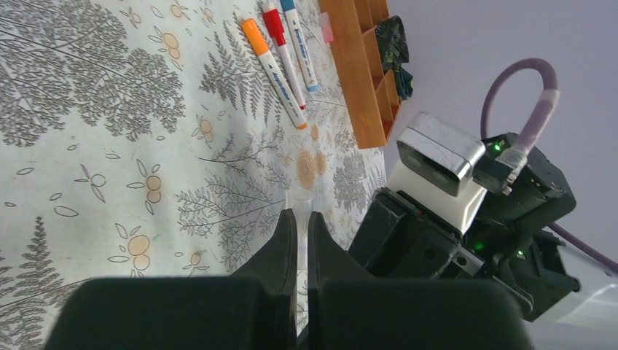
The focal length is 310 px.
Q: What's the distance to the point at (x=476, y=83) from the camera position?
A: 27 in.
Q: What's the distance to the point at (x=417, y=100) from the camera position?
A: 29 in.
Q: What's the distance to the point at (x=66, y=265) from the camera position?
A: 6 in.
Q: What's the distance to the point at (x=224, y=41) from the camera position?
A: 10 in.
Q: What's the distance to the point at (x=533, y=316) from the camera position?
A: 10 in.
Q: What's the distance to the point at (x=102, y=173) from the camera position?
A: 6 in.
